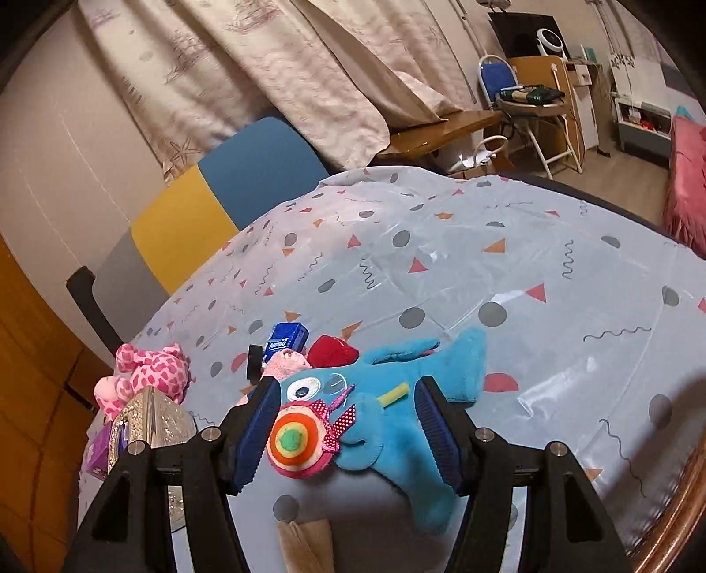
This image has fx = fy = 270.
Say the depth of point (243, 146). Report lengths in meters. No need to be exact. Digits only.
0.77

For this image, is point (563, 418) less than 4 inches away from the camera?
No

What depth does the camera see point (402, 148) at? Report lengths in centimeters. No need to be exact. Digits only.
75

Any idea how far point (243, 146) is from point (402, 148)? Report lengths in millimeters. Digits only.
540

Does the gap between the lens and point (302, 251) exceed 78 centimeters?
No

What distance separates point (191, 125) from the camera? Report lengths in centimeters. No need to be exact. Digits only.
76

